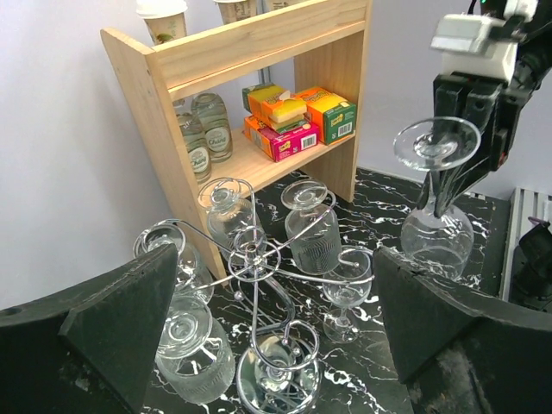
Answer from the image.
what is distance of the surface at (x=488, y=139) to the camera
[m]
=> roughly 0.317 m
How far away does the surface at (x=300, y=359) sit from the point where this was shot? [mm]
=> roughly 589 mm
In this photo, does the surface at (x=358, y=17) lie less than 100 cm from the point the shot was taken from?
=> yes
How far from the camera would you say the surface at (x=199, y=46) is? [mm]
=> roughly 430 mm
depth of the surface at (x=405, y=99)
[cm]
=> roughly 83.5 cm
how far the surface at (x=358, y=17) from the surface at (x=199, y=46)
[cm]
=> roughly 29.9 cm
